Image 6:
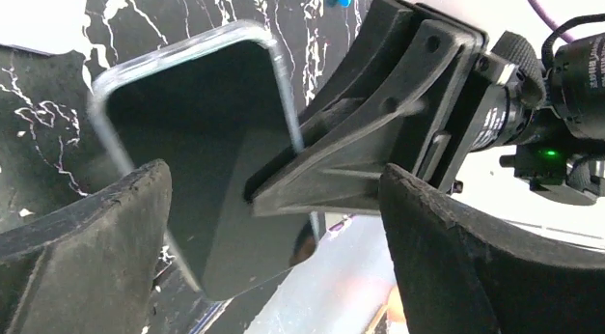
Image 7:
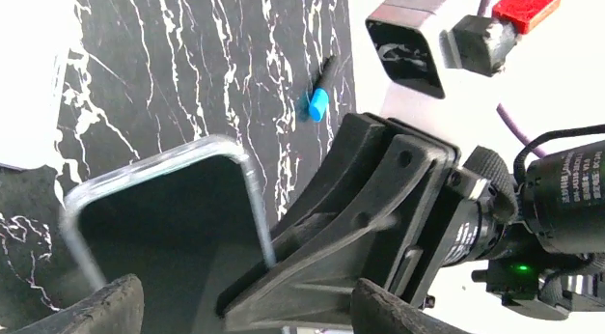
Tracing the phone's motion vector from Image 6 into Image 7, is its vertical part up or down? Down
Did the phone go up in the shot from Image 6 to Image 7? No
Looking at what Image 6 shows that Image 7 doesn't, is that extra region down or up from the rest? Down
